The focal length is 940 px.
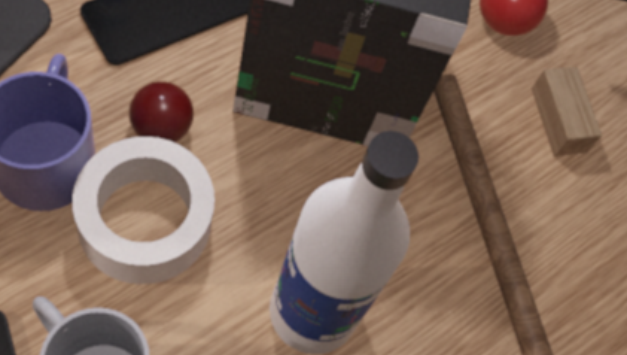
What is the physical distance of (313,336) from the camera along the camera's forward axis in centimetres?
74.4

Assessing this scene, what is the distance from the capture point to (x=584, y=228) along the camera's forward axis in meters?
0.879

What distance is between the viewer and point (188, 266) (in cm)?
80.1

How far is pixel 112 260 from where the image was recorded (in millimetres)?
753

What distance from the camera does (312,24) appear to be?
726 millimetres
